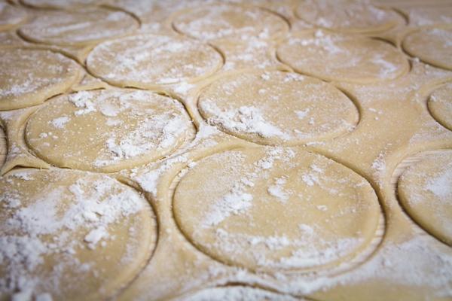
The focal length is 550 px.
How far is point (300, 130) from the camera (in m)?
0.261
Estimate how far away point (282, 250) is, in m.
0.208
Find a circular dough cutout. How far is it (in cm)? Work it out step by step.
Pixel: (276, 209)
Opposite edges: (173, 202), (378, 217)
Apparent size = √((378 - 173)² + (217 - 202)²) = 206 px
Actual size ≈ 8.3 cm
Distance = focal length × actual size / apparent size = 550 × 8.3 / 206 = 22.2 cm
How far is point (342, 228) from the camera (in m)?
0.216
